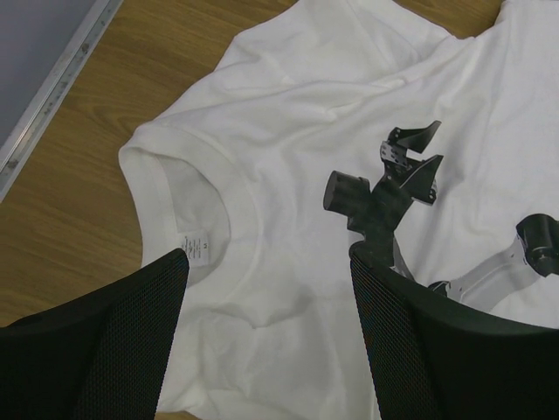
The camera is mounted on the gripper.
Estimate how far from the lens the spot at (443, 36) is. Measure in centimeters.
About 34.1 cm from the camera.

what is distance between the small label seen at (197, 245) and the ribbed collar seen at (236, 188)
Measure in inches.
Estimated: 2.2 in.

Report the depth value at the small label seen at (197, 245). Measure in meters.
Close to 0.280 m.

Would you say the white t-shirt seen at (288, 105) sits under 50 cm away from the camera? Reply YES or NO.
YES

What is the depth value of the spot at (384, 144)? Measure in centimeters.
It's 31.0 cm away.

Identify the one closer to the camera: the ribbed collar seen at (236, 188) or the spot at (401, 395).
Pretty sure it's the spot at (401, 395).

